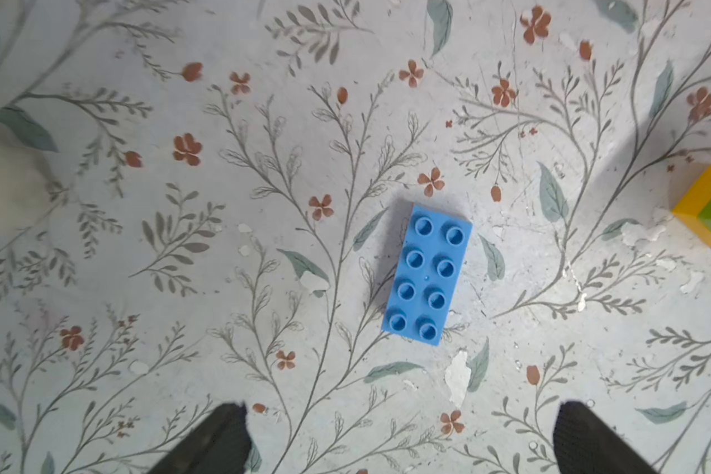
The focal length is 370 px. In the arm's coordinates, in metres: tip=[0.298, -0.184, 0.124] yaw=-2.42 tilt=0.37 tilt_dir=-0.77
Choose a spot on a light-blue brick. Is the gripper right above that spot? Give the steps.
Light-blue brick: at (426, 273)
Where the gripper would land: (417, 295)
Gap right in the picture: about 0.005 m
Gap up in the picture: about 0.010 m
Picture right, in the arm's axes = (cos(yaw), sin(yaw)) = (cos(-2.42), sin(-2.42)) = (-0.751, -0.661)
Picture up, in the arm's axes = (-sin(yaw), cos(yaw)) = (0.661, -0.751)
Move = gap right * picture right + gap up * picture up = 0.005 * (-0.751, -0.661) + 0.010 * (0.661, -0.751) = (0.003, -0.011) m
Goal = tip + move = (0.298, -0.184) + (0.003, -0.011) = (0.301, -0.195) m
Length of the move = sqrt(0.003^2 + (-0.011)^2) = 0.011 m
Lined up (within 0.02 m)? 0.011 < 0.02, so yes
